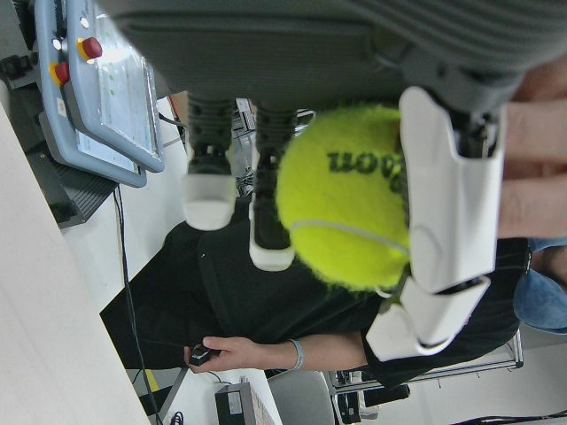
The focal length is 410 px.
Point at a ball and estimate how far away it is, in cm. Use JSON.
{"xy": [341, 192], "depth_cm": 12.6}
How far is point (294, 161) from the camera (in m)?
0.132
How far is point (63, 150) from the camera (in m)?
0.552
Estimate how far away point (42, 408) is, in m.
0.457
